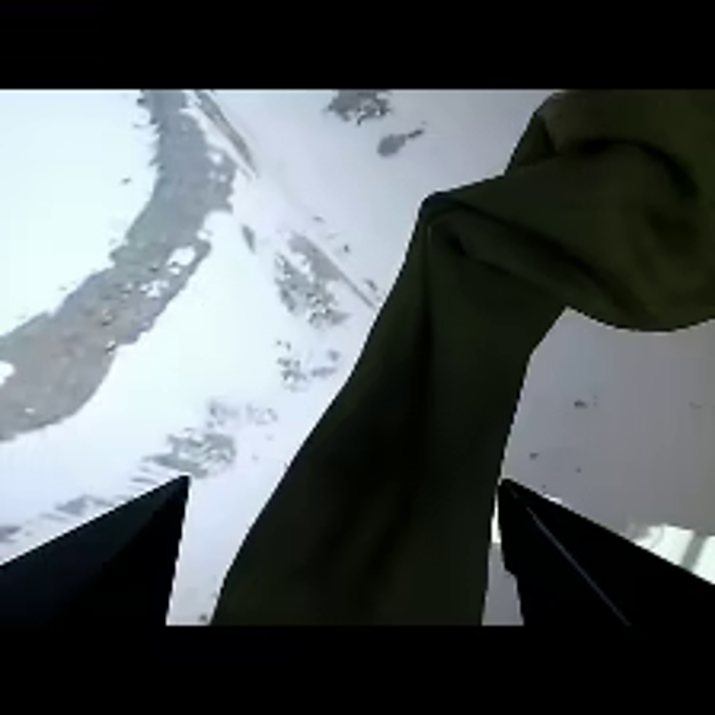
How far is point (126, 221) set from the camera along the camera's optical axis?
0.953ft

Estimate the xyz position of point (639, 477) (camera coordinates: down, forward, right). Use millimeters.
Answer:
(52, 371, 148)

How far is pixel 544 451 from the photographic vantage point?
353 mm

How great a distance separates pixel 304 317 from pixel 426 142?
0.297 feet

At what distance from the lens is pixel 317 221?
310 millimetres

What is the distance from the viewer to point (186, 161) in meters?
0.293

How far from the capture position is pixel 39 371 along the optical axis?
28.4cm

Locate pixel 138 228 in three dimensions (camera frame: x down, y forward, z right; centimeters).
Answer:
(-5.4, 28.9, -7.4)

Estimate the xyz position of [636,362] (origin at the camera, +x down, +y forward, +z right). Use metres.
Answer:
(-0.004, 0.363, 0.143)

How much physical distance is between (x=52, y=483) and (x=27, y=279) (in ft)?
0.253

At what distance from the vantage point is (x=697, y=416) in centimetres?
37.8

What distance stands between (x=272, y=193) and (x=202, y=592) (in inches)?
6.44

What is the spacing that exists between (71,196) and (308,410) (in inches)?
4.85

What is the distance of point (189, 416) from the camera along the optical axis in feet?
0.991

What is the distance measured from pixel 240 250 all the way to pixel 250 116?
5.3cm

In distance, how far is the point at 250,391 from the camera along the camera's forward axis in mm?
308

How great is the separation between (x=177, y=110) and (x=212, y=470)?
5.53 inches

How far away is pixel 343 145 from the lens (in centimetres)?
31.1
